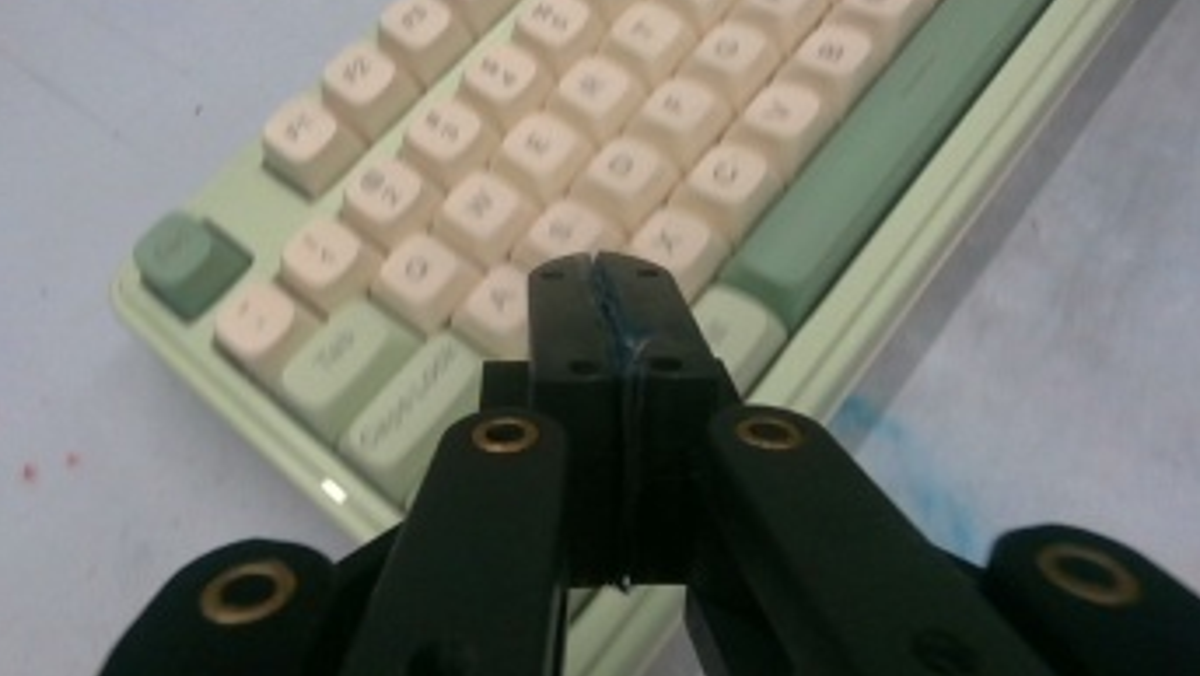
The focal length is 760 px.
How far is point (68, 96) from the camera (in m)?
0.255
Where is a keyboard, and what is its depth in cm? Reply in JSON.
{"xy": [746, 113], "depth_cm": 15.6}
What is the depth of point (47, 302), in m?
0.214
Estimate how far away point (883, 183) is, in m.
0.146
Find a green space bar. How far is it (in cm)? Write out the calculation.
Pixel: (806, 236)
Endpoints: (871, 89), (941, 143)
Size in the image = √((941 − 871)² + (143 − 89)²) = 88 px
Real size ≈ 1.8 cm
Distance from the camera = focal length × real size / size in the image = 760 × 1.8 / 88 = 15.5 cm
